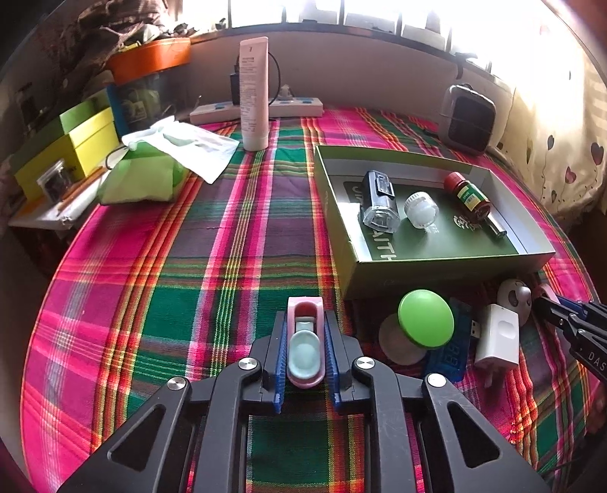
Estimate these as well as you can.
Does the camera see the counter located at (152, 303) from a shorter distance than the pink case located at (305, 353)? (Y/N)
N.
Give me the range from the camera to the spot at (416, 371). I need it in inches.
4.4
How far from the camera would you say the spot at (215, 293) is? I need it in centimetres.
14.0
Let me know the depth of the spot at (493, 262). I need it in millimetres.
123
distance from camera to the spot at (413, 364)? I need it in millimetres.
113
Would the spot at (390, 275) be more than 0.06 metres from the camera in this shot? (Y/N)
Y.
